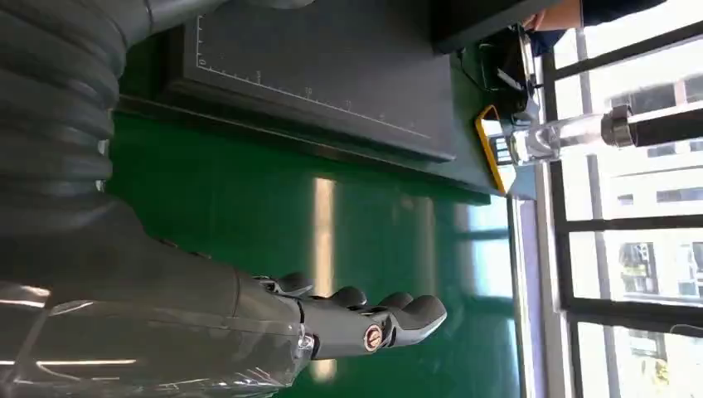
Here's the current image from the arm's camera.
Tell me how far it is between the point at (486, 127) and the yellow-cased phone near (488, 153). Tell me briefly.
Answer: Going straight from the point at (486, 127) to the yellow-cased phone near (488, 153) covers 4.8 centimeters.
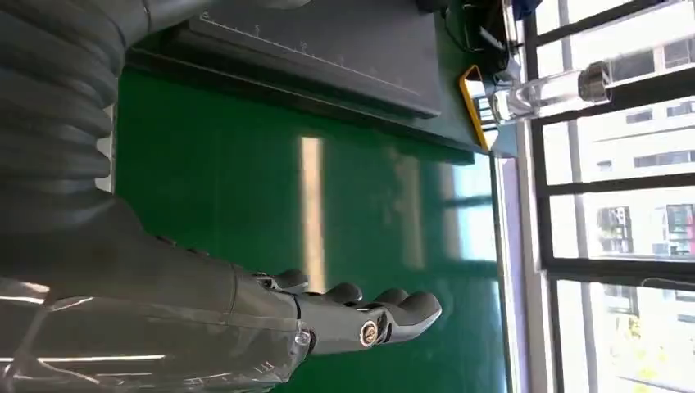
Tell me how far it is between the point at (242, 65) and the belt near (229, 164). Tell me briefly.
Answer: Going straight from the point at (242, 65) to the belt near (229, 164) covers 10.3 centimeters.
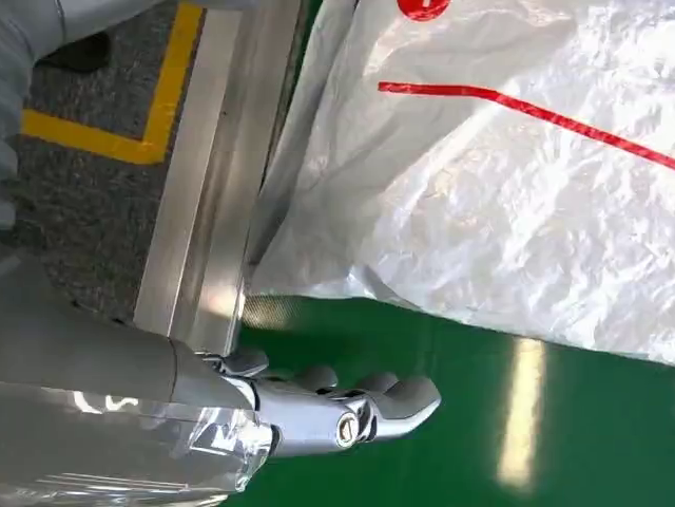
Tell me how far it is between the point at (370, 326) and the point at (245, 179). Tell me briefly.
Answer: Going straight from the point at (370, 326) to the point at (245, 179) covers 9.9 centimeters.
